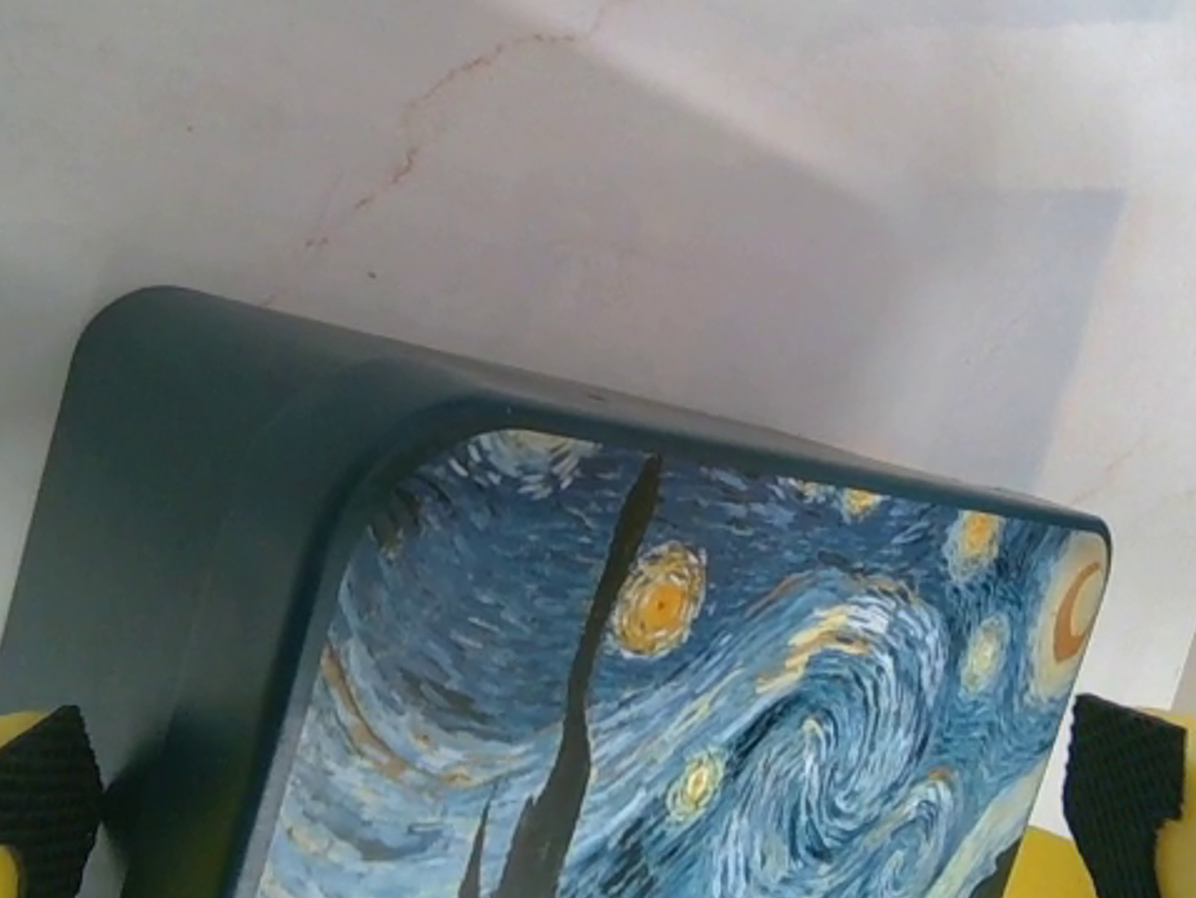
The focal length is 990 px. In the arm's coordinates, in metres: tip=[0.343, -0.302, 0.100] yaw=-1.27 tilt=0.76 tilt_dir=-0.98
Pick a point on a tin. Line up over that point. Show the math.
Tin: at (631, 724)
Where the gripper would land: (560, 743)
Gap right in the picture ~ 0.009 m
Gap up in the picture ~ -0.002 m
Picture right, in the arm's axes = (cos(yaw), sin(yaw)) = (cos(-1.27), sin(-1.27)) = (0.296, -0.955)
Picture up, in the arm's axes = (-sin(yaw), cos(yaw)) = (0.955, 0.296)
Move = gap right * picture right + gap up * picture up = 0.009 * (0.296, -0.955) + (-0.002) * (0.955, 0.296) = (0.001, -0.009) m
New position = tip + move = (0.343, -0.302) + (0.001, -0.009) = (0.344, -0.311) m
Distance to move = sqrt(0.001**2 + (-0.009)**2) = 0.009 m
Lined up to begin with (within 0.02 m)? 0.009 < 0.02, so yes
